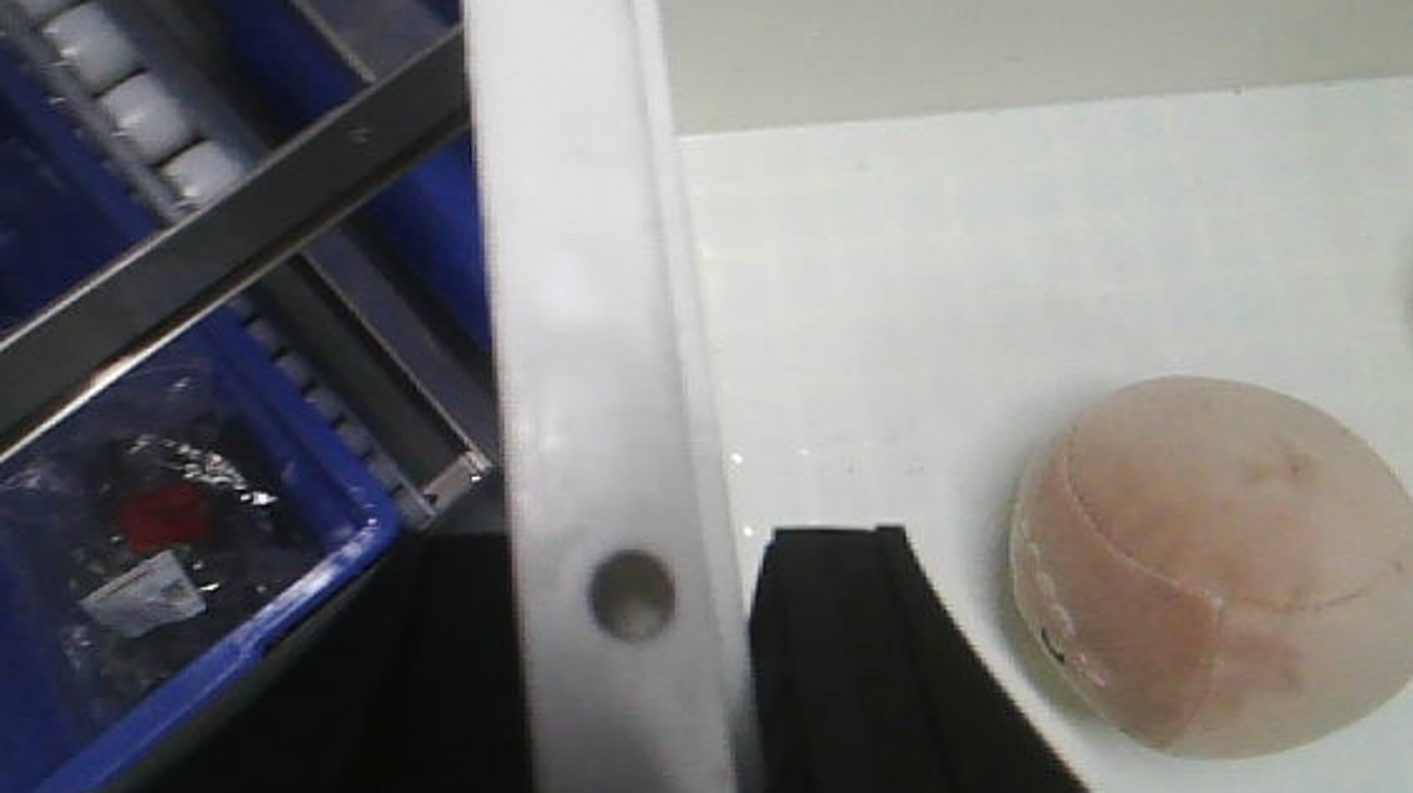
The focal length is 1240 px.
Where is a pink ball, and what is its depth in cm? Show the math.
Position in the image: (1223, 560)
Edge pixels: (1079, 697), (1361, 440)
Span in pixels = sqrt((1361 - 1079)^2 + (697 - 440)^2) = 382 px
True span: about 8.0 cm
Distance from the camera = focal length * true span / span in pixels = 1240 * 8.0 / 382 = 26.0 cm
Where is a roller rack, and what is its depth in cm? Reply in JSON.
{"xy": [84, 31], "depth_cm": 48.6}
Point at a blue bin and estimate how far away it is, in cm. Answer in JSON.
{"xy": [31, 633], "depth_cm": 85.4}
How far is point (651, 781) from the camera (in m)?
0.078
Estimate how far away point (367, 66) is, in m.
0.412
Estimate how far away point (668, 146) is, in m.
0.092
